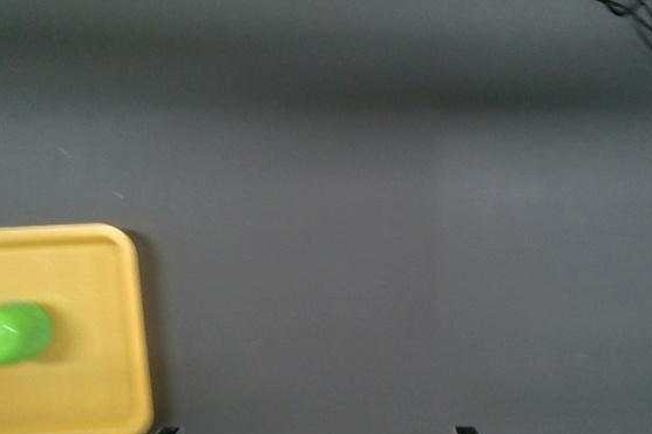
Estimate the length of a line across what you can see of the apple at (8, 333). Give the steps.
Real size ≈ 6.9 cm
Edge pixels: (2, 303), (14, 362)
Size in the image = √((14 − 2)² + (362 − 303)²) = 60 px
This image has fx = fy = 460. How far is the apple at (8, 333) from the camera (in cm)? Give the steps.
Depth = focal length × real size ÷ size in the image = 460 × 6.9 ÷ 60 = 52.9 cm
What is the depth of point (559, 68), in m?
0.556
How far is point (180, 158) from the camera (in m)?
0.544
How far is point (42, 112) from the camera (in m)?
0.530
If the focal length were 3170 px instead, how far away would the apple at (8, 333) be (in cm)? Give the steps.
Depth = focal length × real size ÷ size in the image = 3170 × 6.9 ÷ 60 = 364.6 cm
